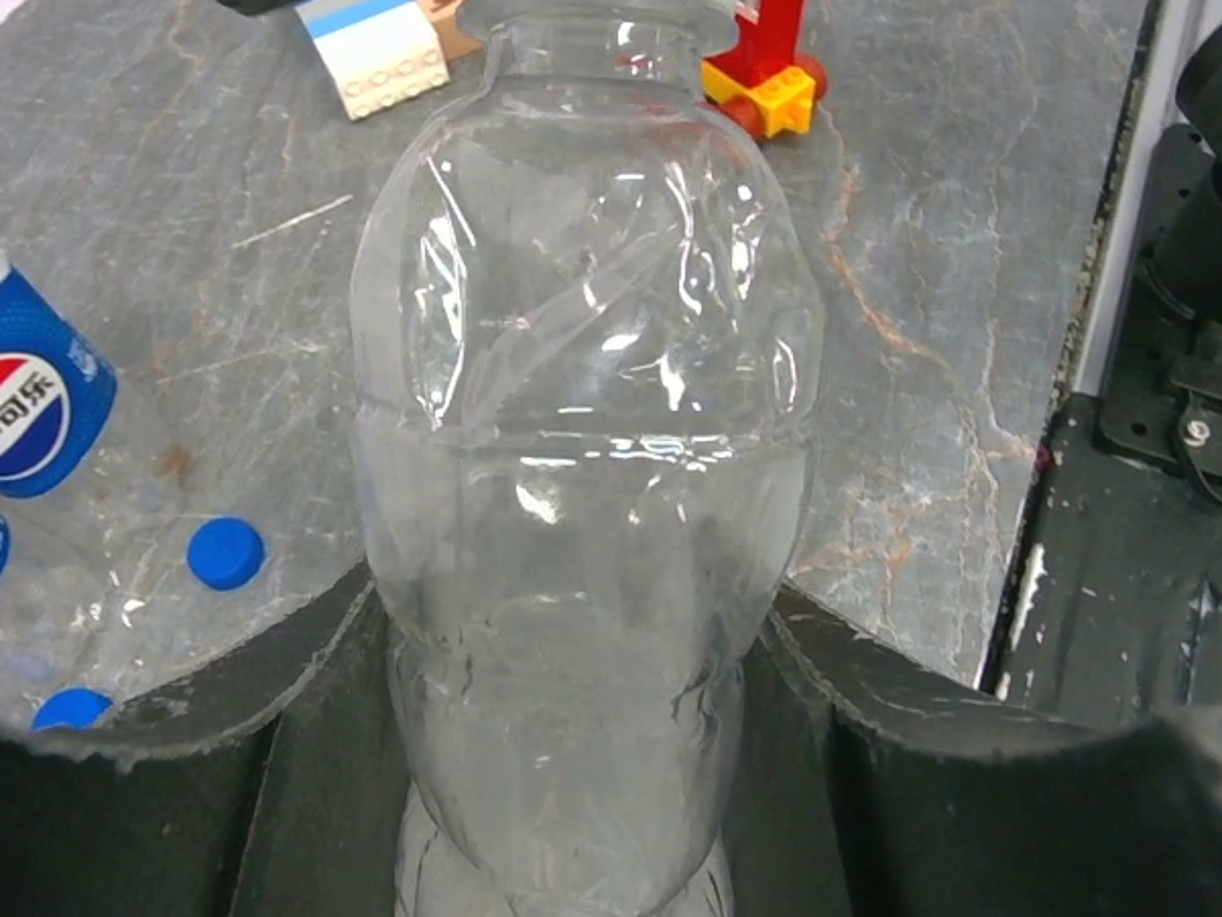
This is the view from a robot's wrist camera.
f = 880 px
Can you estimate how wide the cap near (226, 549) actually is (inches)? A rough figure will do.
My estimate is 1 inch.
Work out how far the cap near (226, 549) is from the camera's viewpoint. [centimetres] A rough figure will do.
Maybe 37 centimetres.
